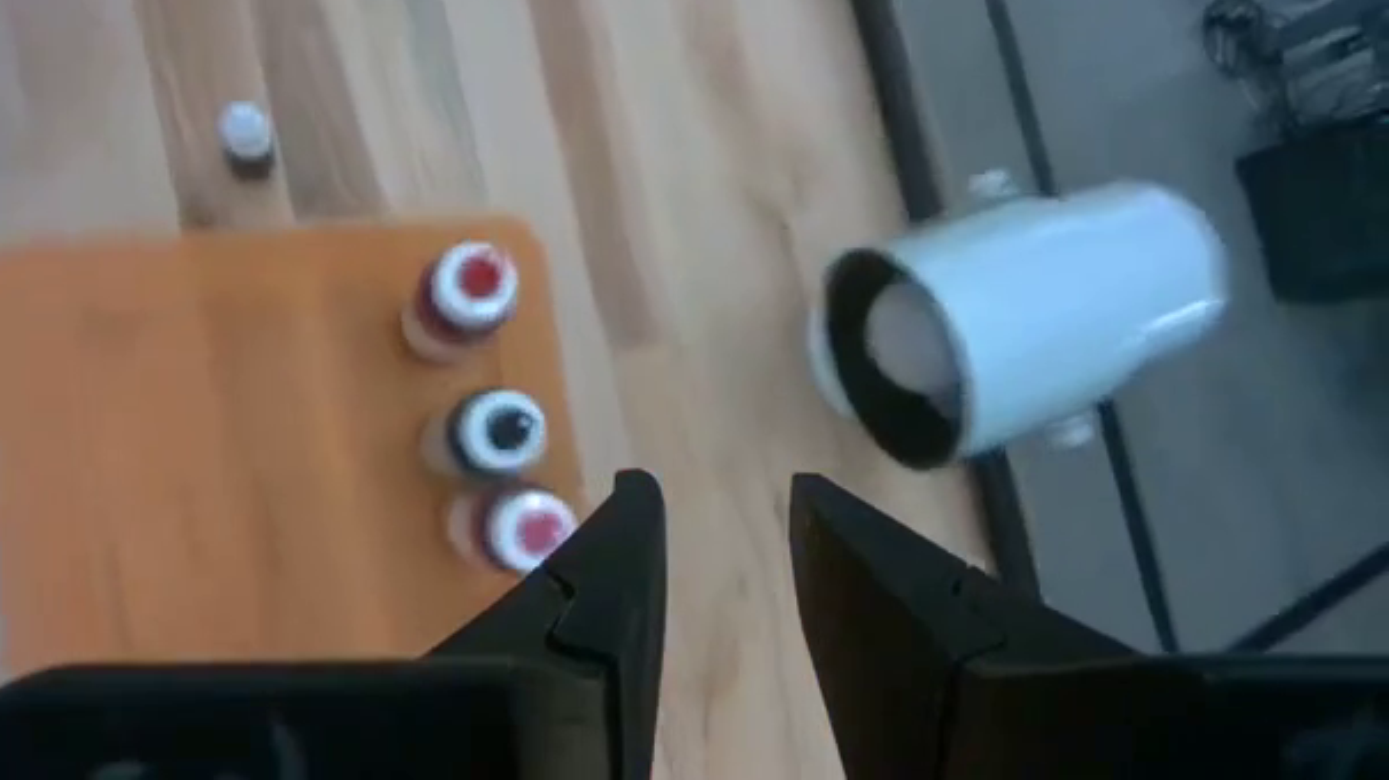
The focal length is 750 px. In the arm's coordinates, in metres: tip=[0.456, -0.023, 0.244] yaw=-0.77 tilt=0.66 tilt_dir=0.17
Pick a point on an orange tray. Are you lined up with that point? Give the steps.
Orange tray: at (207, 391)
Going straight down, the gripper lands at: (471, 493)
Gap right in the image: about -0.098 m
Gap up in the image: about 0.041 m
Image right, in the arm's axes = (cos(yaw), sin(yaw)) = (cos(-0.77), sin(-0.77)) = (0.718, -0.696)
Image up, in the arm's axes = (-sin(yaw), cos(yaw)) = (0.696, 0.718)
Move = gap right * image right + gap up * image up = -0.098 * (0.718, -0.696) + 0.041 * (0.696, 0.718) = (-0.042, 0.098) m
Target = tip + move = (0.456, -0.023) + (-0.042, 0.098) = (0.414, 0.075) m
Distance to move = sqrt((-0.042)^2 + 0.098^2) = 0.107 m
Lined up (within 0.02 m)? 0.107 >= 0.02, so no
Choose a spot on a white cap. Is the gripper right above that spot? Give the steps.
White cap: at (529, 519)
Going straight down, the gripper lands at: (471, 493)
Gap right in the image: about 0.013 m
Gap up in the image: about -0.009 m
Image right, in the arm's axes = (cos(yaw), sin(yaw)) = (cos(-0.77), sin(-0.77)) = (0.718, -0.696)
Image up, in the arm's axes = (-sin(yaw), cos(yaw)) = (0.696, 0.718)
Move = gap right * image right + gap up * image up = 0.013 * (0.718, -0.696) + (-0.009) * (0.696, 0.718) = (0.003, -0.016) m
Target = tip + move = (0.456, -0.023) + (0.003, -0.016) = (0.459, -0.039) m
Distance to move = sqrt(0.003^2 + (-0.016)^2) = 0.016 m
Lined up (within 0.02 m)? 0.016 < 0.02, so yes
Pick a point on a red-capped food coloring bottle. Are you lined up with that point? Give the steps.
Red-capped food coloring bottle: at (462, 306)
Going straight down, the gripper lands at: (471, 493)
Gap right in the image: about -0.012 m
Gap up in the image: about 0.064 m
Image right, in the arm's axes = (cos(yaw), sin(yaw)) = (cos(-0.77), sin(-0.77)) = (0.718, -0.696)
Image up, in the arm's axes = (-sin(yaw), cos(yaw)) = (0.696, 0.718)
Move = gap right * image right + gap up * image up = -0.012 * (0.718, -0.696) + 0.064 * (0.696, 0.718) = (0.036, 0.054) m
Target = tip + move = (0.456, -0.023) + (0.036, 0.054) = (0.492, 0.031) m
Distance to move = sqrt(0.036^2 + 0.054^2) = 0.065 m
Lined up (within 0.02 m)? 0.065 >= 0.02, so no
